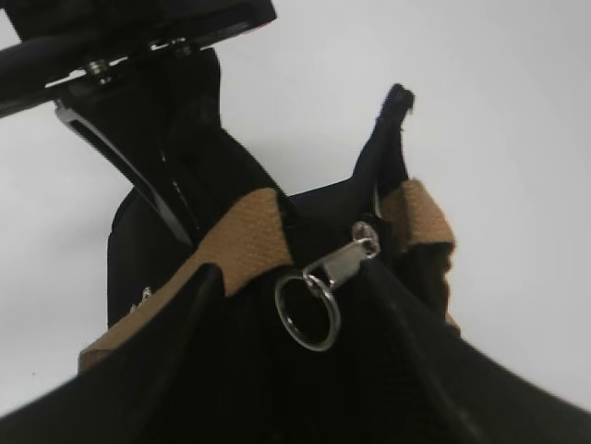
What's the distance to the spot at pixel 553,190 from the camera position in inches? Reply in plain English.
The depth at the spot at pixel 553,190 is 16.3 in.
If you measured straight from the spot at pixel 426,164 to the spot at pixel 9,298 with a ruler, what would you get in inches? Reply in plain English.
The vector from the spot at pixel 426,164 to the spot at pixel 9,298 has a length of 12.5 in.
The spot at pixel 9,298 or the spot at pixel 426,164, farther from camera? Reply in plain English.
Depth comparison of the spot at pixel 9,298 and the spot at pixel 426,164: the farther is the spot at pixel 426,164.
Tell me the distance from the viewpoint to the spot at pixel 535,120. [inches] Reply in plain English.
The spot at pixel 535,120 lies at roughly 17.5 in from the camera.
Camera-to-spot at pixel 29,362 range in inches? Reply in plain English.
From the viewpoint of this photo, the spot at pixel 29,362 is 10.3 in away.
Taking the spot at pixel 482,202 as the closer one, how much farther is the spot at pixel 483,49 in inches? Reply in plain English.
The depth gap between the spot at pixel 482,202 and the farther spot at pixel 483,49 is 3.2 in.
